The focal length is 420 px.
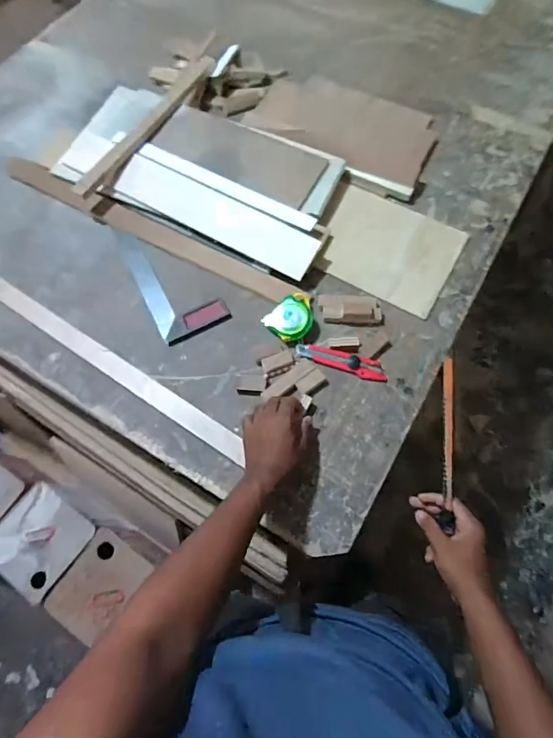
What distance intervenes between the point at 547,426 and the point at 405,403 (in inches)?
46.14

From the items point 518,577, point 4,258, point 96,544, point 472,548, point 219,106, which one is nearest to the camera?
point 472,548

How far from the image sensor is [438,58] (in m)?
1.024

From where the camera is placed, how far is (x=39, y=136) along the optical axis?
952 mm

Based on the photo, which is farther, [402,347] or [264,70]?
[264,70]

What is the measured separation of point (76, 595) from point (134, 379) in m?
0.811

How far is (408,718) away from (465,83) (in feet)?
4.045

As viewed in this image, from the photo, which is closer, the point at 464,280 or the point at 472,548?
the point at 472,548

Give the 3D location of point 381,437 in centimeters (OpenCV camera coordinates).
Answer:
(17.0, 11.2, 68.0)

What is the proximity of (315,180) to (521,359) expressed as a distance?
4.050 ft

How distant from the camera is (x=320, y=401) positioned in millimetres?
699

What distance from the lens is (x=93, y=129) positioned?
0.885 m

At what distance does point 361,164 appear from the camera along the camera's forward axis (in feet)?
2.863

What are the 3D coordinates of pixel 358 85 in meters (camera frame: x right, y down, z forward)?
(0.200, -0.690, 1.021)

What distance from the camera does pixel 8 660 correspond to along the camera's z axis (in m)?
1.347

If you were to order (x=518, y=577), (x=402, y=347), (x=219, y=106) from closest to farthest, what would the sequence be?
(x=402, y=347) → (x=219, y=106) → (x=518, y=577)

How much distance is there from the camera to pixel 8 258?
0.808 meters

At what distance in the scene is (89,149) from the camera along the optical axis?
0.882 meters

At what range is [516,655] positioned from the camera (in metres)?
0.441

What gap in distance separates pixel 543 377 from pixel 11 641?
2093mm

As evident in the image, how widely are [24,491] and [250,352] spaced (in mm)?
971

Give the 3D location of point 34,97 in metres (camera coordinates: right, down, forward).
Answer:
(-0.568, -0.637, 0.985)

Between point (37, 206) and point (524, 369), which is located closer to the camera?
point (37, 206)
